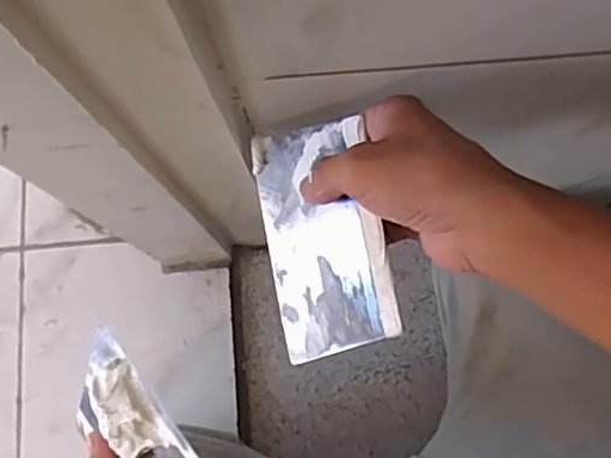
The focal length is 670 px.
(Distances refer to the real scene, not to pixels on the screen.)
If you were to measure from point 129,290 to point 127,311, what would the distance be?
0.02 meters

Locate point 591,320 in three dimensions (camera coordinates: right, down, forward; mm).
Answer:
(131, 42, 303)

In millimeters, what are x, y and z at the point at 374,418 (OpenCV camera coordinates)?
(70, 193, 679)

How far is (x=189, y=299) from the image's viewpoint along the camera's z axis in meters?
0.70

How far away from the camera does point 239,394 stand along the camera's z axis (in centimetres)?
68.5

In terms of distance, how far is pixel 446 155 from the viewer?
31.3cm

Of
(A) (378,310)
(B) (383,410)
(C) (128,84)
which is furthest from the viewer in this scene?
(B) (383,410)

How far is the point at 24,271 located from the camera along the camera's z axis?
72.6cm

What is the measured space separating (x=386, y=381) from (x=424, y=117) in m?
0.41

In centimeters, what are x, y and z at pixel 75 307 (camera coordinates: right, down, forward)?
(-24.2, 8.2, 71.2)

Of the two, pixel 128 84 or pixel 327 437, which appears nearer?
pixel 128 84

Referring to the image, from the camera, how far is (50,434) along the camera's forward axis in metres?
0.69

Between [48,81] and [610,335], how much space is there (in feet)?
0.89

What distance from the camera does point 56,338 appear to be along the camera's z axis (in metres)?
0.71

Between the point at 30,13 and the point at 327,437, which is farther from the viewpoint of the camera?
the point at 327,437

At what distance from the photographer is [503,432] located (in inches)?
18.67

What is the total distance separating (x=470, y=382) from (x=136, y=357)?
1.163 ft

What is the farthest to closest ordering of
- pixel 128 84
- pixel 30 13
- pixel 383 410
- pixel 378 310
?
pixel 383 410 → pixel 378 310 → pixel 128 84 → pixel 30 13

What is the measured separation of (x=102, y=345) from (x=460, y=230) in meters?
0.28

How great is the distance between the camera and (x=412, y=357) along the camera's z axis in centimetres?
69.4

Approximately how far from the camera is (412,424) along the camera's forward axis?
2.221ft

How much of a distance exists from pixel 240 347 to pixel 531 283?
43.2 cm

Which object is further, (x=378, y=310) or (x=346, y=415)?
(x=346, y=415)
